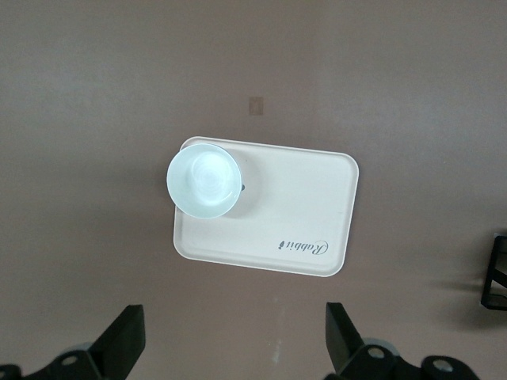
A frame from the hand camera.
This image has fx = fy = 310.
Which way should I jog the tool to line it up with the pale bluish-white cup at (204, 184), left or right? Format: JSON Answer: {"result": "left"}
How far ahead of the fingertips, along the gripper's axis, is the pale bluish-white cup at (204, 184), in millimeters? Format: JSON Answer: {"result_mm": 367}
